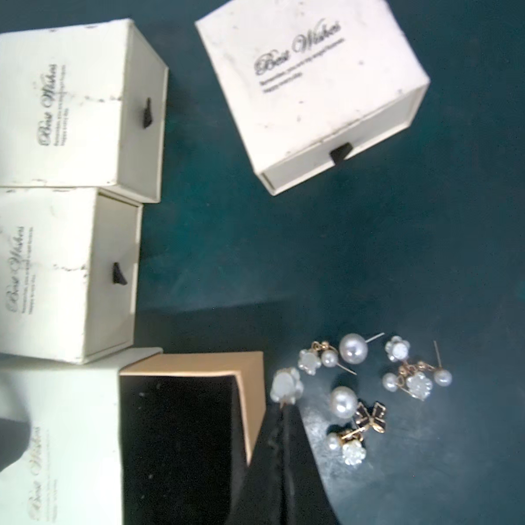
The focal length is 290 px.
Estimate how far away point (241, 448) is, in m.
0.128
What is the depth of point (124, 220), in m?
0.168
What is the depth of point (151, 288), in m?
0.177
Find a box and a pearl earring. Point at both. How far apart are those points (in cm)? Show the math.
Box: pixel (322, 75), depth ~ 13.0 cm
Pearl earring: pixel (409, 381), depth ~ 14.7 cm
Difference across the image ~ 14.1 cm
Depth difference = 14.7 - 13.0 = 1.7 cm
Total distance = sqrt(difference across the image**2 + depth difference**2) = sqrt(14.1**2 + 1.7**2) = 14.2 cm
